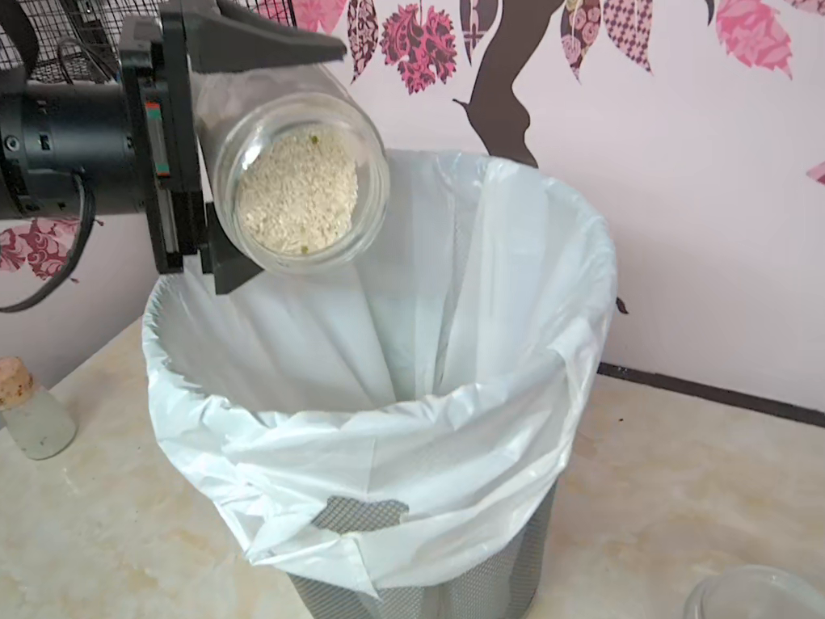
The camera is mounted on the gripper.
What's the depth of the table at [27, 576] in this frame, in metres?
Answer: About 0.544 metres
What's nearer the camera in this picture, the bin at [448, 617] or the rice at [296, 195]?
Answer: The rice
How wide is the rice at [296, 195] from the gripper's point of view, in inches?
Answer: About 2.2 inches
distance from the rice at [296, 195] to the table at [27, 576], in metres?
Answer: About 0.501 metres
